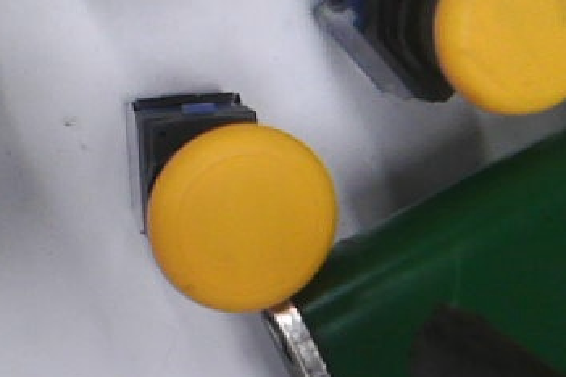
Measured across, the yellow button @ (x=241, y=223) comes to 3.8 centimeters.
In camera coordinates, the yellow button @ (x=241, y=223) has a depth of 15.3 centimeters.
